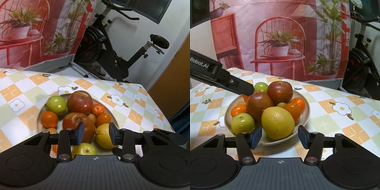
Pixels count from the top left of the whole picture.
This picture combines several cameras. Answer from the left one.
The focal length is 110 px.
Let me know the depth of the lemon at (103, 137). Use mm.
201 mm
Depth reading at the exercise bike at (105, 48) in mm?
1126 mm
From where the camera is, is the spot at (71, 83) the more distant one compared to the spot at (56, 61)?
no
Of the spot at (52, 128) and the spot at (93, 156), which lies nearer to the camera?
the spot at (93, 156)
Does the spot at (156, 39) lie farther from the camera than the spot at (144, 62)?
no
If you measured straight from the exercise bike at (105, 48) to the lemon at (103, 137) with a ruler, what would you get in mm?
1106 mm
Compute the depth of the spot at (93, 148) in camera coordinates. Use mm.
184 mm
